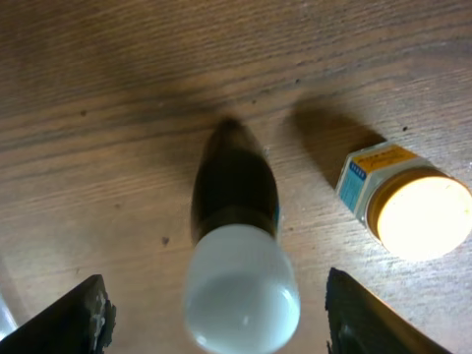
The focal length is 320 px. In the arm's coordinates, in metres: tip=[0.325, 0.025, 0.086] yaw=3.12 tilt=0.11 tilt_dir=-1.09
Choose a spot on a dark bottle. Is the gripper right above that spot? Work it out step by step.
Dark bottle: pixel (242, 301)
Spot straight below the gripper: (203, 293)
Error right in the picture ≈ 0.011 m
Error up in the picture ≈ 0.010 m (as if seen from straight overhead; perspective puts the point's pixel below the landing spot)
Picture right, in the arm's axes = (cos(yaw), sin(yaw)) = (cos(3.12), sin(3.12)) = (-1.000, 0.022)
Picture up, in the arm's axes = (-sin(yaw), cos(yaw)) = (-0.022, -1.000)
Move = error right × picture right + error up × picture up = 0.011 × (-1.000, 0.022) + 0.010 × (-0.022, -1.000) = (-0.011, -0.010) m
Goal = tip + move = (0.325, 0.025) + (-0.011, -0.010) = (0.314, 0.015) m
Length of the move = √((-0.011)² + (-0.010)²) = 0.015 m
Lined up (within 0.02 m)? 0.015 < 0.02, so yes
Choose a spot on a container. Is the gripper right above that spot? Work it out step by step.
Container: pixel (413, 206)
Spot straight below the gripper: (203, 293)
Error right in the picture ≈ 0.083 m
Error up in the picture ≈ 0.012 m
Picture right, in the arm's axes = (cos(yaw), sin(yaw)) = (cos(3.12), sin(3.12)) = (-1.000, 0.022)
Picture up, in the arm's axes = (-sin(yaw), cos(yaw)) = (-0.022, -1.000)
Move = error right × picture right + error up × picture up = 0.083 × (-1.000, 0.022) + 0.012 × (-0.022, -1.000) = (-0.083, -0.010) m
Goal = tip + move = (0.325, 0.025) + (-0.083, -0.010) = (0.242, 0.015) m
Length of the move = √((-0.083)² + (-0.010)²) = 0.084 m
Lined up (within 0.02 m)? 0.084 ≥ 0.02, so no
